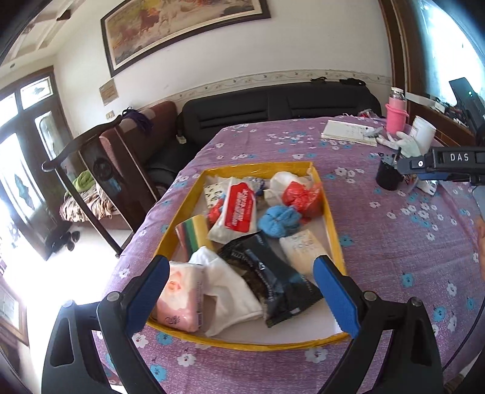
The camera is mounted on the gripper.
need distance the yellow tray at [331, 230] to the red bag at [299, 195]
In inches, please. A straight line from the yellow tray at [331, 230] to the red bag at [299, 195] would be 3.1 inches long.
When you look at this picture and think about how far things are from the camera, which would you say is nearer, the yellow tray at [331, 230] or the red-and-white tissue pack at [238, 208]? Between the yellow tray at [331, 230] and the red-and-white tissue pack at [238, 208], the one that comes first in depth is the yellow tray.
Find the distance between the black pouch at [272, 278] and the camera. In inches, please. Seen from the camera, the black pouch at [272, 278] lies at a depth of 6.9 inches.
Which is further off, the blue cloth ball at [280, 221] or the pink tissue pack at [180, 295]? Of the blue cloth ball at [280, 221] and the pink tissue pack at [180, 295], the more remote from the camera is the blue cloth ball.
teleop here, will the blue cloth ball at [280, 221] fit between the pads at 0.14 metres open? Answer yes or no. yes
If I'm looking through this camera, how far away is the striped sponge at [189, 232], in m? The striped sponge at [189, 232] sits 0.260 metres from the camera.
